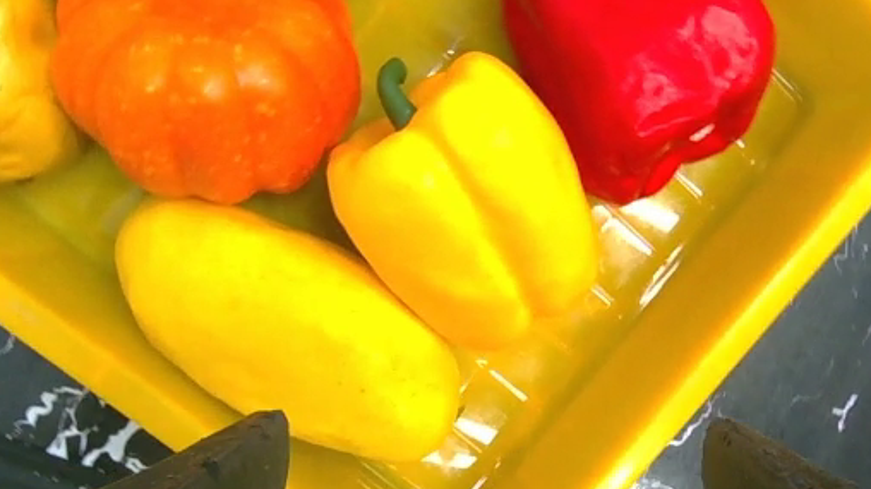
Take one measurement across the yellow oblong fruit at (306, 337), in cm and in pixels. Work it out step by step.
Actual size ≈ 11.2 cm
Edges: (116, 248), (459, 409)
Apparent size = √((459 − 116)² + (409 − 248)²) = 379 px
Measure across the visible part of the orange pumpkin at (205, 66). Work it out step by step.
Actual size ≈ 8.1 cm
Edges: (50, 66), (359, 66)
Apparent size = 359 − 50 = 309 px
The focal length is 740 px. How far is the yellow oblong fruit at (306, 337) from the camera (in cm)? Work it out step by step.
Depth = focal length × actual size ÷ apparent size = 740 × 11.2 ÷ 379 = 21.9 cm
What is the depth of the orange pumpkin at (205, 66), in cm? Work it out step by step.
Depth = focal length × actual size ÷ apparent size = 740 × 8.1 ÷ 309 = 19.4 cm
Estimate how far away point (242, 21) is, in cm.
19.5
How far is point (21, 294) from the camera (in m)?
0.20
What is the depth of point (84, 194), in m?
0.25
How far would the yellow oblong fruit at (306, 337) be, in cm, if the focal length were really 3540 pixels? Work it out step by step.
Depth = focal length × actual size ÷ apparent size = 3540 × 11.2 ÷ 379 = 104.6 cm
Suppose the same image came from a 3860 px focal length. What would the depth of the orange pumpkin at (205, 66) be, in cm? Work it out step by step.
Depth = focal length × actual size ÷ apparent size = 3860 × 8.1 ÷ 309 = 101.2 cm
